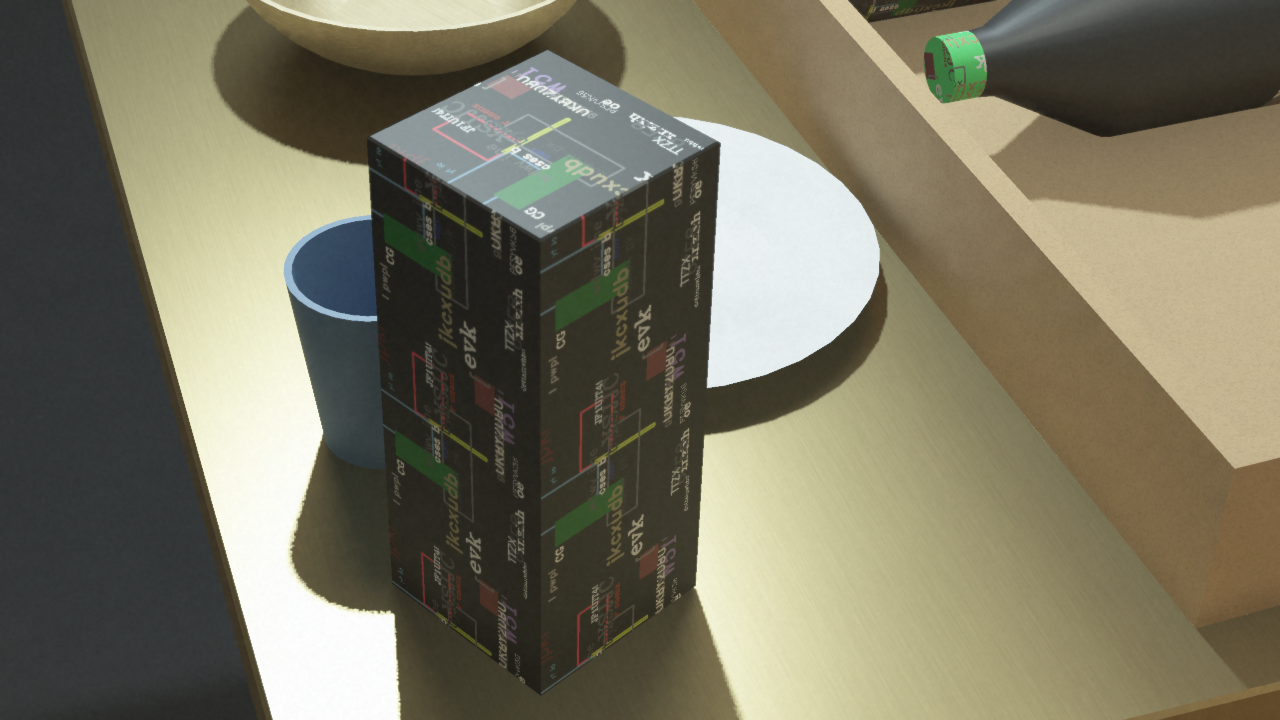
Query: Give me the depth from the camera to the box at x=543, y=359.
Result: Roughly 68.4 cm.
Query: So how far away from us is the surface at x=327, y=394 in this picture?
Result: Roughly 84.4 cm from the viewpoint.
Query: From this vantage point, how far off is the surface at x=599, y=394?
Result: Approximately 71.5 cm.
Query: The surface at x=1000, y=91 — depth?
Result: Around 101.8 cm.
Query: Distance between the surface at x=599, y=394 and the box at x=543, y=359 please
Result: roughly 3.7 cm
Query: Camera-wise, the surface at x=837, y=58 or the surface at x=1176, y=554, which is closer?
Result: The nearer one is the surface at x=1176, y=554.
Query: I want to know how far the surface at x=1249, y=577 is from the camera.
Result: 80.2 cm or so.
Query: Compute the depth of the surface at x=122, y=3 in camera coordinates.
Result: Maybe 113.8 cm.
